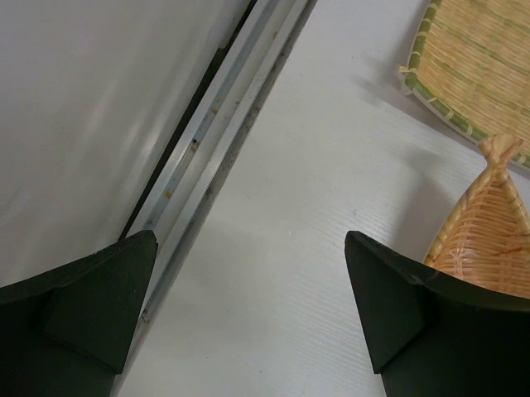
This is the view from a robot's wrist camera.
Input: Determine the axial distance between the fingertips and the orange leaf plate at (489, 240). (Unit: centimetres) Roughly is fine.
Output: 4 centimetres
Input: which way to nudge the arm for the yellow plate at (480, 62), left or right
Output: Right
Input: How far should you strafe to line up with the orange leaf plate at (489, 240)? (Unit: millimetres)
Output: Right: 169 millimetres
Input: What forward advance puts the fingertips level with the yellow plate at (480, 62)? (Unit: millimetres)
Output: 175 millimetres
